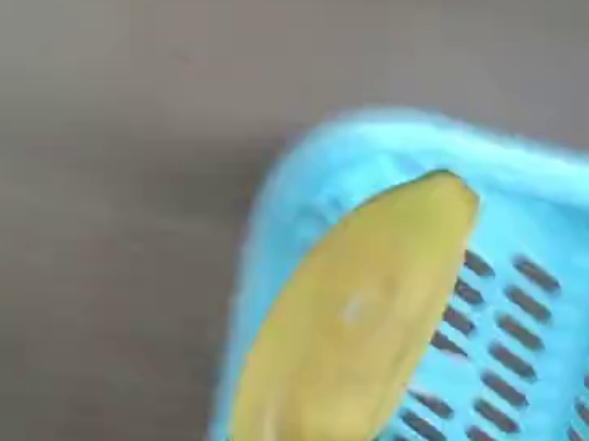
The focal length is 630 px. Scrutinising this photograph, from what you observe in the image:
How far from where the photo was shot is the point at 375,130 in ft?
0.712

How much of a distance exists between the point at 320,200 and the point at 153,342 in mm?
212

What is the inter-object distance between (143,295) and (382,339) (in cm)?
30.0

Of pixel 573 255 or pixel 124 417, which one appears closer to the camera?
pixel 573 255

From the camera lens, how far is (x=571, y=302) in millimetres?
351

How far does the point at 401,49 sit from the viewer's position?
362 millimetres

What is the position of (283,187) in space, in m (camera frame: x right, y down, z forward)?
(-0.004, -0.012, 0.224)

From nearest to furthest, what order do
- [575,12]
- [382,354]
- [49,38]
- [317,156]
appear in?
[382,354] < [317,156] < [575,12] < [49,38]

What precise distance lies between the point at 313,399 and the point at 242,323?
0.376ft

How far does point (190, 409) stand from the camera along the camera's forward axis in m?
0.403

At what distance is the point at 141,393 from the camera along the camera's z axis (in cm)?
40.7

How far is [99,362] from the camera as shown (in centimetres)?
40.8

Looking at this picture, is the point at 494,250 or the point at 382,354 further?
the point at 494,250

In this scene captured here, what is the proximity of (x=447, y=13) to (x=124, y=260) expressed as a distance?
0.244 m

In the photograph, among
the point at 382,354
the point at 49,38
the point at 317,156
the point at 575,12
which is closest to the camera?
the point at 382,354

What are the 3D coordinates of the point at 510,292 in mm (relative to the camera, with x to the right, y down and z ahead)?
(127, 43, 360)

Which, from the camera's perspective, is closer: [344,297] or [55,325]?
[344,297]

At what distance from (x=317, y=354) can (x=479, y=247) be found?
10.26 inches

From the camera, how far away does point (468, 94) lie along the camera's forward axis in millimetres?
360

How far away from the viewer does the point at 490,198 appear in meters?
0.354

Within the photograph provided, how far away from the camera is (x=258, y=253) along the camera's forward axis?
228 mm

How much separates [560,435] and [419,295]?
282 millimetres

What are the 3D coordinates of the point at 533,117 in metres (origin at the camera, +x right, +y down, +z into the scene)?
(0.138, -0.060, 0.356)
